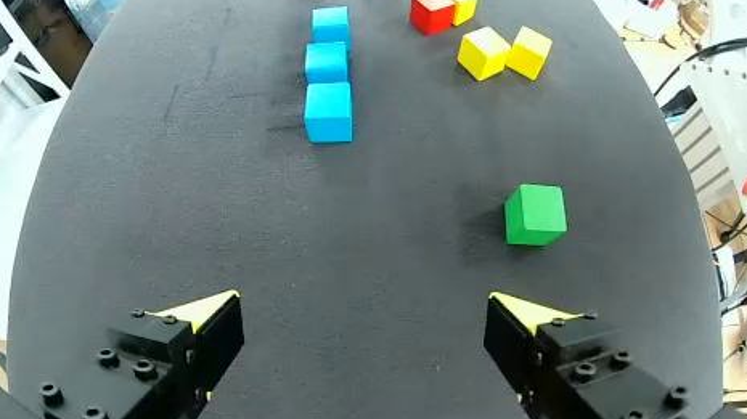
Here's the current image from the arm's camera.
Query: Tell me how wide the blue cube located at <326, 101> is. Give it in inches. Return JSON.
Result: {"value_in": 1.2}
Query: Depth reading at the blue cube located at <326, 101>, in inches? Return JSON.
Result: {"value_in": 8.8}
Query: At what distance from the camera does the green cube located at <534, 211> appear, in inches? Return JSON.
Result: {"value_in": 7.3}
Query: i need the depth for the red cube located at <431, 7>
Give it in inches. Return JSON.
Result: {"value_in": 10.7}
